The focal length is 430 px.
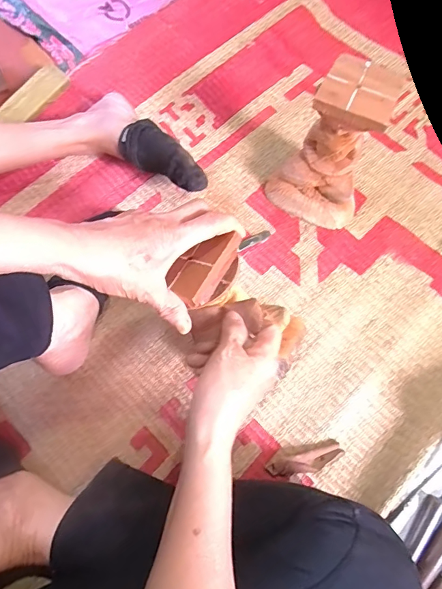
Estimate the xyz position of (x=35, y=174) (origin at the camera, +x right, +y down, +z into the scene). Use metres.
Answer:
(-0.260, -0.168, 0.597)

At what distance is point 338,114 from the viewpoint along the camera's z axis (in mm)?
434

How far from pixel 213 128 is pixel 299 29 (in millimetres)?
230

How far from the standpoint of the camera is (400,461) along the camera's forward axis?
0.456 meters

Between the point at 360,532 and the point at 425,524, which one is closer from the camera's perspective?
the point at 360,532

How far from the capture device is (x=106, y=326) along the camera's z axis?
530 mm

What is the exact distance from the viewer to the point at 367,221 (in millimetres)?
576

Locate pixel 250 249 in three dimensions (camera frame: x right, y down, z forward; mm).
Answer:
(39, -60, 562)

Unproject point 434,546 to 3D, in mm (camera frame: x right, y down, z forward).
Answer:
(216, 254, 431)

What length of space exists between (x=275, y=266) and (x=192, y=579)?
0.364 meters

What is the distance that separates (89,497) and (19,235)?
0.277 metres

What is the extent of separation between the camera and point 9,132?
551 millimetres

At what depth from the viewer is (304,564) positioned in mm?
323

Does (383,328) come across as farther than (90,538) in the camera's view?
Yes

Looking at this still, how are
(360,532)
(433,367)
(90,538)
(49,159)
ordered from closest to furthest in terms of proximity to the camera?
(360,532), (90,538), (433,367), (49,159)

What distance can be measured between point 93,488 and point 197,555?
0.175m

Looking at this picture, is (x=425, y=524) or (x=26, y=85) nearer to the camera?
(x=425, y=524)

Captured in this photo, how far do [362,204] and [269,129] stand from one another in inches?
6.83

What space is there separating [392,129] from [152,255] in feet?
1.542

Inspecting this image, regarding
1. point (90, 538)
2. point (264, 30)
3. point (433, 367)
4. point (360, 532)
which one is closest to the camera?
point (360, 532)

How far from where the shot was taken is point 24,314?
0.361 metres

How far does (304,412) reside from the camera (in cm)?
49.3

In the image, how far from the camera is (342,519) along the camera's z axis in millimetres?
352
